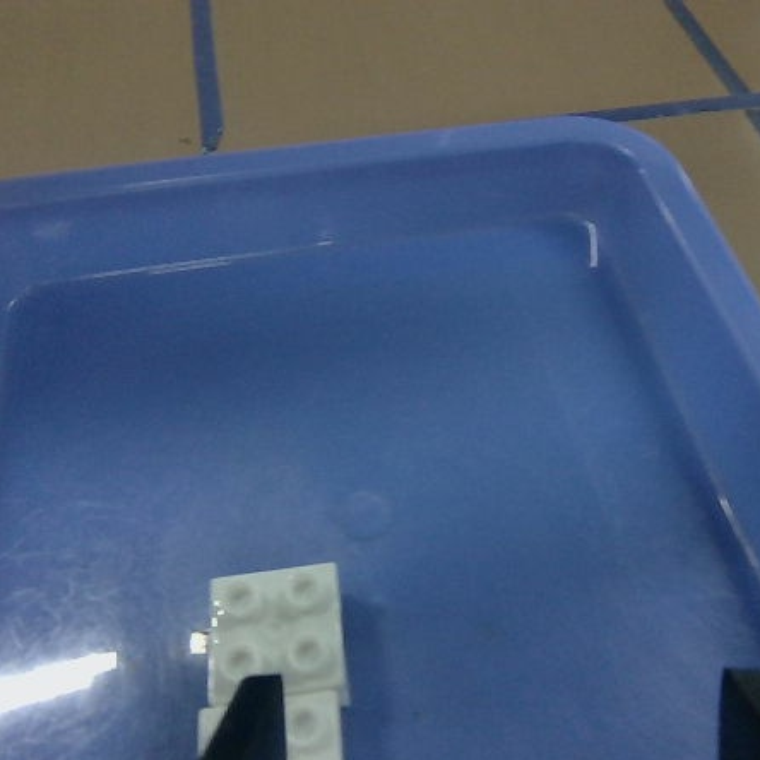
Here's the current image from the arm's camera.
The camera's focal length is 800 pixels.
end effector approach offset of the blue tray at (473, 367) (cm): 12.1
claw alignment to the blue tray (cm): left 0.1, up 6.0
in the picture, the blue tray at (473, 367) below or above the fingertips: above
